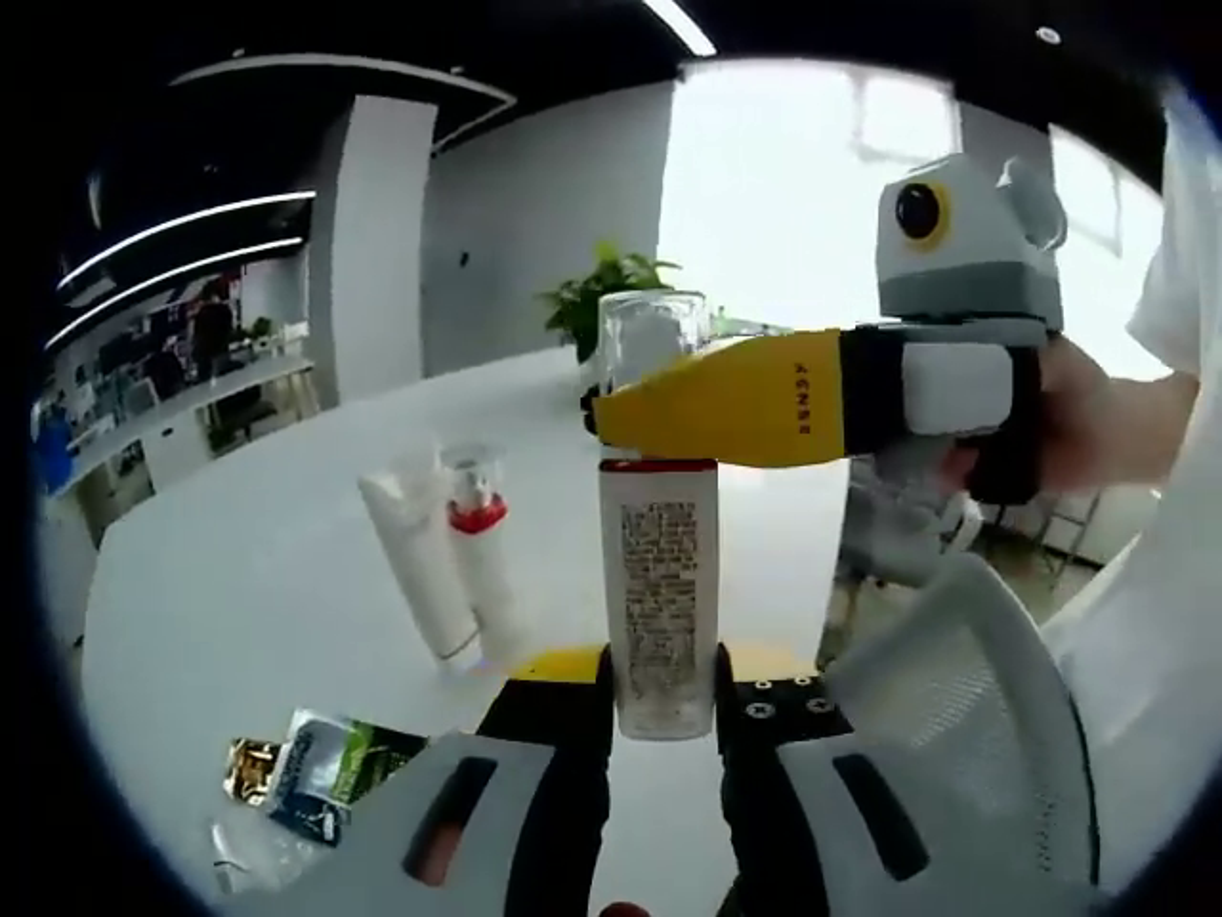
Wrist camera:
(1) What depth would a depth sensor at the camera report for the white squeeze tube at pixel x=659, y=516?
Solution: About 85mm.
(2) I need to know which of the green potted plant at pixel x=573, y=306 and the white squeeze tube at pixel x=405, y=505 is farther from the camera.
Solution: The green potted plant.
